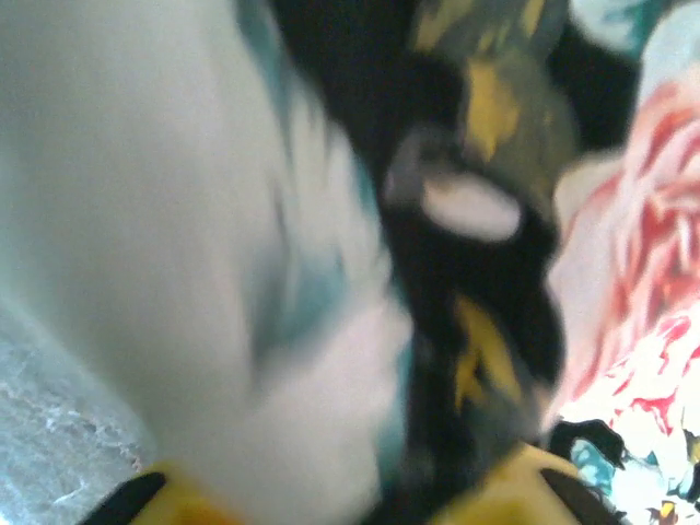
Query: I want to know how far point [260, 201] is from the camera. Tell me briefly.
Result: 8.0 cm.
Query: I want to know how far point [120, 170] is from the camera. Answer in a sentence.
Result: Its depth is about 7.1 cm.
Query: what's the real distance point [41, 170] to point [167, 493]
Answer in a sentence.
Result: It's about 5.6 cm.
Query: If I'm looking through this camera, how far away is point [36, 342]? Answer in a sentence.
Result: The depth is 6.9 cm.
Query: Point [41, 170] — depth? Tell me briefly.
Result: 6.6 cm from the camera.
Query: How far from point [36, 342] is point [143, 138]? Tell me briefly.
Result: Around 3.8 cm, point to point.
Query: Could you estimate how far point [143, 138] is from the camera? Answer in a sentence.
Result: Its depth is about 7.1 cm.
